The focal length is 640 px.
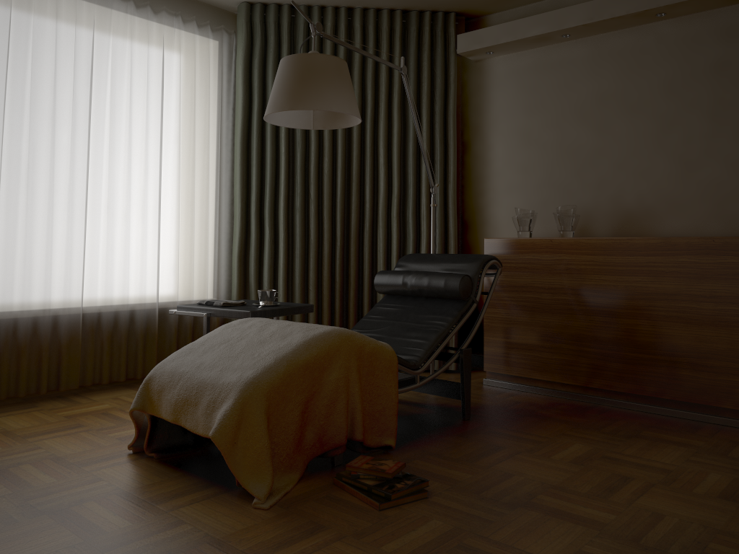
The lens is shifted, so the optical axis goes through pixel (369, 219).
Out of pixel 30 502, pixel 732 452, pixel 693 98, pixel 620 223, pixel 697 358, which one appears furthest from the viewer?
pixel 620 223

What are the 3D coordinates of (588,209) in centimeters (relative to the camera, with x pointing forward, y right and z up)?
(395, 136, 6)

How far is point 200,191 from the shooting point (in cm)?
416

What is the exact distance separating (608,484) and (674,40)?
2.58 meters

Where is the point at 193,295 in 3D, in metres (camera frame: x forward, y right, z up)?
(4.09, -1.13, -0.49)

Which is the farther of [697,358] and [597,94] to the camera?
[597,94]

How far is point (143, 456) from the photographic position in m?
2.49

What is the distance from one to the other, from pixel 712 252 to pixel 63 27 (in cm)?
360

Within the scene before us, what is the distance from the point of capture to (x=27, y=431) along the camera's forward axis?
2.81m

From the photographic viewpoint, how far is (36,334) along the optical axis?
338 centimetres

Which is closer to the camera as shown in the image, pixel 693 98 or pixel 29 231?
pixel 29 231

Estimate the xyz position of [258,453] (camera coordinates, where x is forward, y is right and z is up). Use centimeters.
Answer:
(209, -36, -77)

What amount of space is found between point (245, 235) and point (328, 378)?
207 cm

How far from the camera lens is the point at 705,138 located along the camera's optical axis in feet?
11.6

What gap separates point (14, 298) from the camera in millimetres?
3302

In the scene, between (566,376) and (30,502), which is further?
(566,376)

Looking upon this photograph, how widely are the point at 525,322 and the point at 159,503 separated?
233cm

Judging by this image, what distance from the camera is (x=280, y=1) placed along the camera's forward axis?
14.0 feet

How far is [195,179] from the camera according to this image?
413cm

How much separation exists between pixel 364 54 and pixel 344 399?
1767mm

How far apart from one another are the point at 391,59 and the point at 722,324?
8.59ft

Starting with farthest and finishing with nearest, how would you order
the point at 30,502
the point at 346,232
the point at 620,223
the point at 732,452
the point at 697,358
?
the point at 346,232 → the point at 620,223 → the point at 697,358 → the point at 732,452 → the point at 30,502

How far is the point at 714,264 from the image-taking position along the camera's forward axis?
308cm
